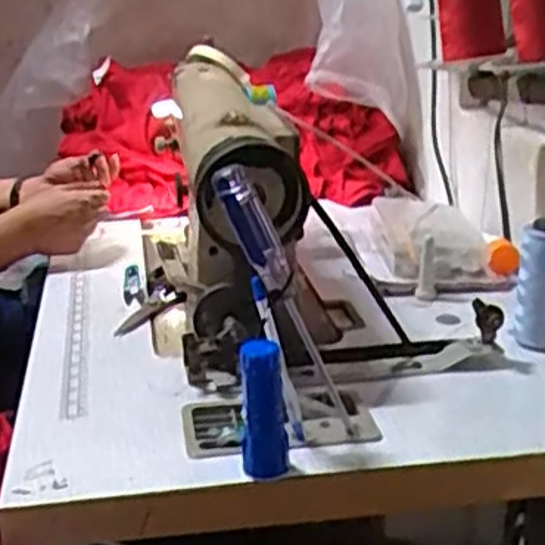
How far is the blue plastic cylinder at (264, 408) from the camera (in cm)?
61.8
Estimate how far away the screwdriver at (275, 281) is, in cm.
63.3
